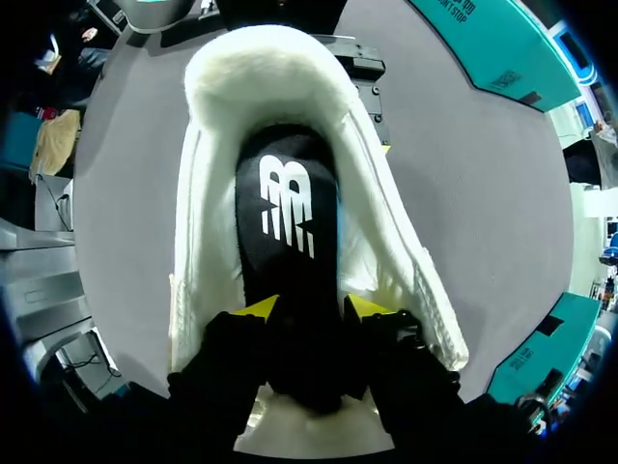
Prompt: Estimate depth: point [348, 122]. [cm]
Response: Roughly 6.7 cm

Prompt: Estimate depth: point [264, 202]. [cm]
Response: Roughly 10.9 cm

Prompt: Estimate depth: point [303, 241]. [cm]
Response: Roughly 11.1 cm

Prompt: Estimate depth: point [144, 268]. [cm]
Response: Roughly 15.1 cm

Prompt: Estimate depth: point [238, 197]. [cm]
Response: Roughly 10.8 cm

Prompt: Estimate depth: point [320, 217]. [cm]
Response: Roughly 11.1 cm

